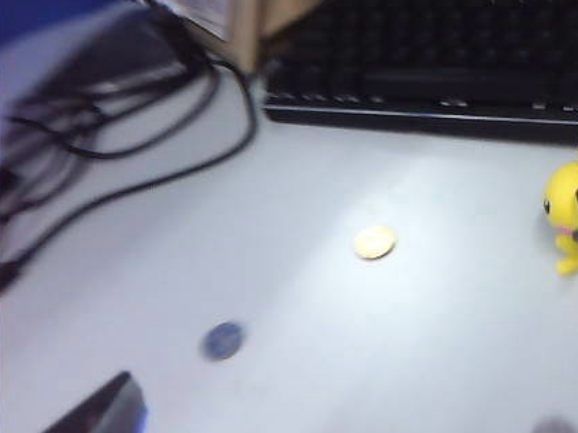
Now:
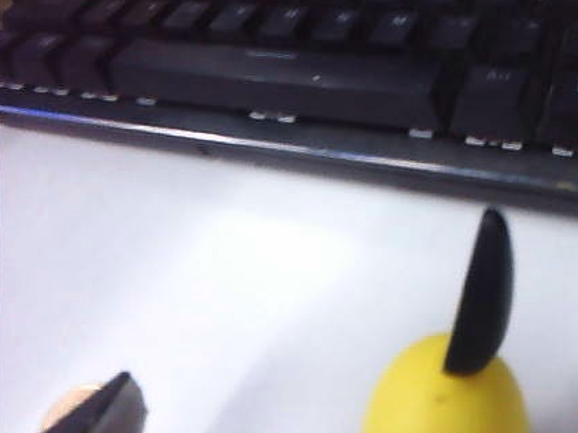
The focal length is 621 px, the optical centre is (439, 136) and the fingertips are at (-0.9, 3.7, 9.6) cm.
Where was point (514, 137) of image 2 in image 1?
out of view
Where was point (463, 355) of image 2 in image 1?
out of view
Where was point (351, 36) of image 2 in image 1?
[498, 60]
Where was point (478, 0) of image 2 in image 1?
[564, 42]
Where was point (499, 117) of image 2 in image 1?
out of view
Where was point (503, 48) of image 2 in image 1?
out of view
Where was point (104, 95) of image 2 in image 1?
[352, 98]
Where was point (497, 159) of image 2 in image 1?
out of view
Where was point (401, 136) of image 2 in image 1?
[529, 108]
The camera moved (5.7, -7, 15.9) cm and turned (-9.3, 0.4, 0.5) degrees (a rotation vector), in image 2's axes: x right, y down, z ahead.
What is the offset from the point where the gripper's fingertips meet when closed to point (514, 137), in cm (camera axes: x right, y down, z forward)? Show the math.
In image 1: out of view, so can't triangulate
Estimated depth ≈ 15.8 cm
Right of the camera = (x - centre x) × depth / focal length = (514 - 439) × 15.8 / 621 = 1.9 cm
Down from the camera = (y - centre y) × depth / focal length = (137 - 136) × 15.8 / 621 = 0.0 cm
Offset = (right, down, depth) - fingertips = (1.9, 0.0, 15.8) - (-0.9, 3.7, 9.6) = (2.8, -3.7, 6.2) cm
Between the fingers? no
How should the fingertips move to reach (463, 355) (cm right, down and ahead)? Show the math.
In image 1: out of view, so can't triangulate
Estimated depth ≈ 9.6 cm
Right of the camera = (x - centre x) × depth / focal length = (463 - 439) × 9.6 / 621 = 0.4 cm
Down from the camera = (y - centre y) × depth / focal length = (355 - 136) × 9.6 / 621 = 3.4 cm
Offset = (right, down, depth) - fingertips = (0.4, 3.4, 9.6) - (-0.9, 3.7, 9.6) = (1.3, -0.3, 0.0) cm
Between the fingers? yes
